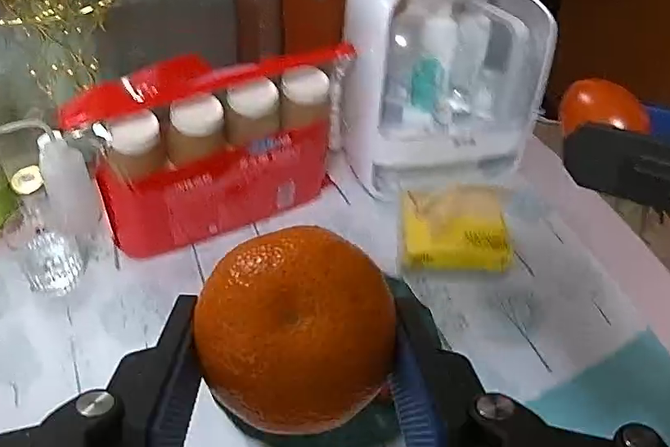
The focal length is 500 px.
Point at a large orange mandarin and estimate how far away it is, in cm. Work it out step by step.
Location: (297, 309)
Edges: (199, 357), (394, 306)
Size in pixels = √((394 − 199)² + (357 − 306)²) = 202 px
Real size ≈ 4.2 cm
Depth = focal length × real size ÷ size in pixels = 500 × 4.2 ÷ 202 = 10.4 cm
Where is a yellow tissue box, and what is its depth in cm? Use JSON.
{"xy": [451, 228], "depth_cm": 56.0}
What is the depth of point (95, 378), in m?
0.477
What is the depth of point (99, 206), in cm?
65.8
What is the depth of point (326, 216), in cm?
66.5
